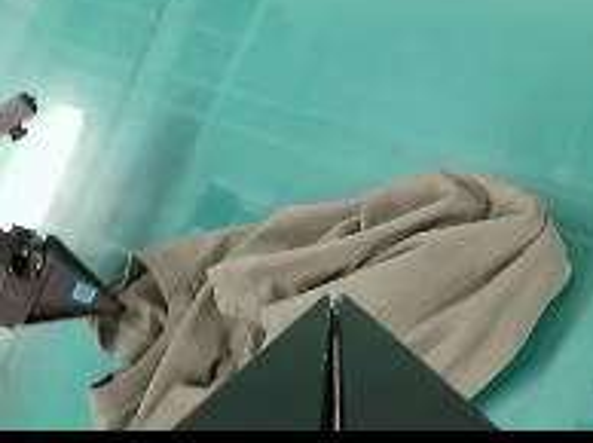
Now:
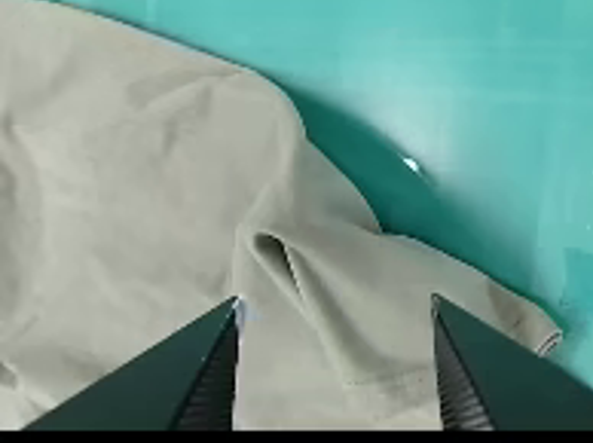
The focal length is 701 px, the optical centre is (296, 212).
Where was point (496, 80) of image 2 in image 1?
out of view
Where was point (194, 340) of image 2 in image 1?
on the gripper
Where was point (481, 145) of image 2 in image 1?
out of view
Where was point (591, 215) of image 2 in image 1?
out of view
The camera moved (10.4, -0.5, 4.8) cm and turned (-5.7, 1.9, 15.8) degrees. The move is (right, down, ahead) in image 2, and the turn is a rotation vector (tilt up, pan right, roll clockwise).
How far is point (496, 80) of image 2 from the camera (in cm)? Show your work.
In image 1: out of view, so can't triangulate
Estimated depth ~ 40.2 cm
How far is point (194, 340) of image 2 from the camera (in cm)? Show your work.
In image 1: it moves with the camera, so can't triangulate
Estimated depth ~ 13.9 cm
